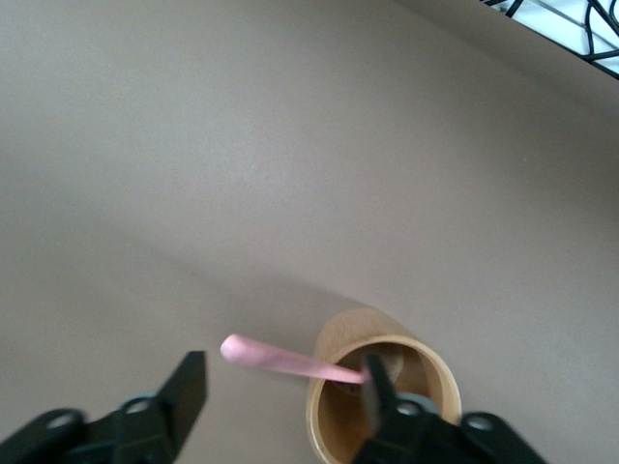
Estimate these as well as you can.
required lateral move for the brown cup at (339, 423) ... right
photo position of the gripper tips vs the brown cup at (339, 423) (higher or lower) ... higher
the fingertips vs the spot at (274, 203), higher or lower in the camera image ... lower
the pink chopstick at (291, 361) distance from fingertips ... 1.1 centimetres
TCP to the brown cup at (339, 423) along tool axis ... 6.9 centimetres
